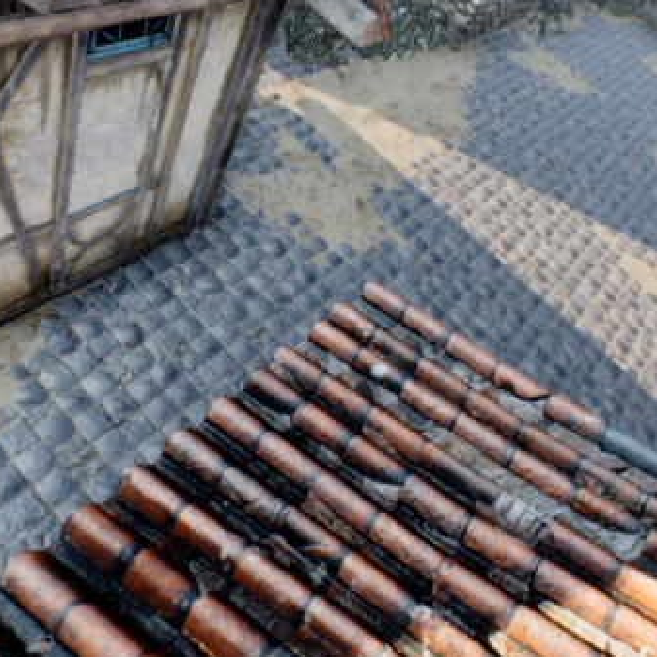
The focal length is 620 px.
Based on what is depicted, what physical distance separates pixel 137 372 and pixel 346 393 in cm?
366

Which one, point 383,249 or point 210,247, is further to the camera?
point 383,249

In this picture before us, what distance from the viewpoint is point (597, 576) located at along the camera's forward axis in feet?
6.43

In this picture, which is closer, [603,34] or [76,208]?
[76,208]

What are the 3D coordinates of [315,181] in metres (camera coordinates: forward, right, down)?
(7.82, -0.17, -1.92)

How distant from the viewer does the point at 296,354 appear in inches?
96.0

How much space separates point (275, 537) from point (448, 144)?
28.2 ft

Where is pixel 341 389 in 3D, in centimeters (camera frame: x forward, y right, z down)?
(233, 4, 21)

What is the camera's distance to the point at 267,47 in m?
5.02

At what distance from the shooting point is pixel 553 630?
1.75 m

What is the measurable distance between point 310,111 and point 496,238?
3.19 m

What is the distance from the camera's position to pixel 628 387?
7.95 metres

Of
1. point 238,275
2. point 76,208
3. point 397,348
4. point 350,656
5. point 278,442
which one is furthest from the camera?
point 238,275

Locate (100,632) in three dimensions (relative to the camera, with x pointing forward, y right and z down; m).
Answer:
(1.61, -0.56, 0.74)

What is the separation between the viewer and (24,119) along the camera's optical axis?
12.1 feet

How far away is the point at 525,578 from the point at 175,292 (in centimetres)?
484

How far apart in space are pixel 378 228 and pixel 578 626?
6.32 m

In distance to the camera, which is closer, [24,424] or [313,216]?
[24,424]

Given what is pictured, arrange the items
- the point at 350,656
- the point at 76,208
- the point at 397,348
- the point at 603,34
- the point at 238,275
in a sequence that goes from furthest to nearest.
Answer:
the point at 603,34 → the point at 238,275 → the point at 76,208 → the point at 397,348 → the point at 350,656

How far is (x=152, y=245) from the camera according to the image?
6.20 metres

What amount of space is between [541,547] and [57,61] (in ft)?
11.7

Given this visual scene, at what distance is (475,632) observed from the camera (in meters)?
1.78

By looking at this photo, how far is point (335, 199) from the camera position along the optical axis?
7.78 metres
